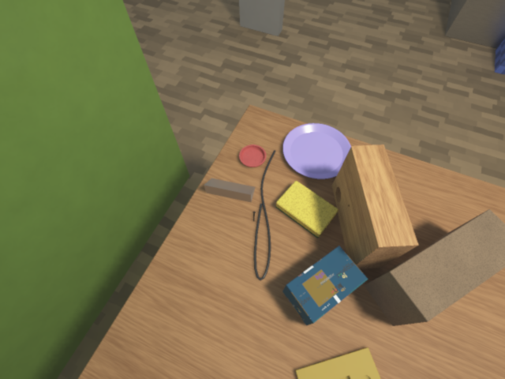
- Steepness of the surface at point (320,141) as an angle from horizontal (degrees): 0
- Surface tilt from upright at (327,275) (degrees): 90
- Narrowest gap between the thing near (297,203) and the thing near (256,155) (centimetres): 9
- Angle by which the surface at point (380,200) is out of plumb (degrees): 90
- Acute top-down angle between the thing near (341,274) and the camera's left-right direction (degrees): 34
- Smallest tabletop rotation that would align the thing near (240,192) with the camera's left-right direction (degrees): 13
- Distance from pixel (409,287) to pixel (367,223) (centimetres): 11
